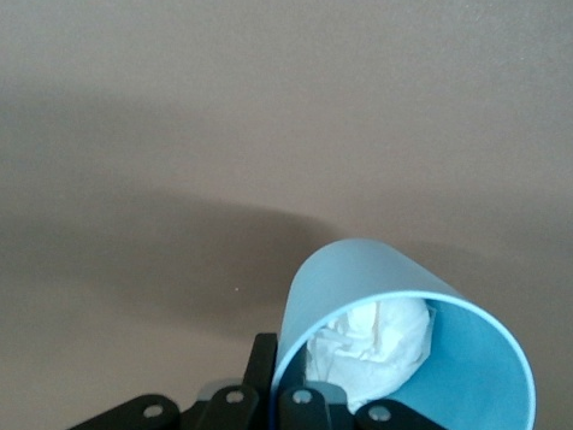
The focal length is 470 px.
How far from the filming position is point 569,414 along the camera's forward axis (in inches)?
11.14

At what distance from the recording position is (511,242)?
0.824ft

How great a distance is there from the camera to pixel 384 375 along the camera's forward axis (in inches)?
7.07

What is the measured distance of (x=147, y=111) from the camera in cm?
23.8

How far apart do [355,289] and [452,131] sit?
5.37 inches

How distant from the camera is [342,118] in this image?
0.235 metres

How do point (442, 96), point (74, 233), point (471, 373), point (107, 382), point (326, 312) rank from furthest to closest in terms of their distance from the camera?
point (107, 382) > point (74, 233) > point (442, 96) > point (471, 373) > point (326, 312)

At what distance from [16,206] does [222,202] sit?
110 mm

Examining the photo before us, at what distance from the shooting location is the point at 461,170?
24.1 centimetres

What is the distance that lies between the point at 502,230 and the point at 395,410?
0.557ft

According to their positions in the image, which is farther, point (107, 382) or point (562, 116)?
point (107, 382)

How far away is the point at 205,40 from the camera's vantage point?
0.743 feet

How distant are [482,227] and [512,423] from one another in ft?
0.440

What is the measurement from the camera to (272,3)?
22.0 centimetres

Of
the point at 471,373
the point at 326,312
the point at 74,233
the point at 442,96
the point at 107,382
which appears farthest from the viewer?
the point at 107,382

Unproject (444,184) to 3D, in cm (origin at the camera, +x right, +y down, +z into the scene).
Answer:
(8.4, -1.6, 24.3)

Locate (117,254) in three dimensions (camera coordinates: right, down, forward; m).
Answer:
(-0.093, 0.022, 0.262)

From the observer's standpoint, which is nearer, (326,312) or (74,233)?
(326,312)

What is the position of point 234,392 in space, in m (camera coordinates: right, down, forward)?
(-0.013, 0.046, 0.122)

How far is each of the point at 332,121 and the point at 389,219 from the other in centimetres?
6.1

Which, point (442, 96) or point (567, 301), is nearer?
point (442, 96)

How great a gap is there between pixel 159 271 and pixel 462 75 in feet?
0.628

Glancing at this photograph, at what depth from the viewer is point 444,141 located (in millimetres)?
237
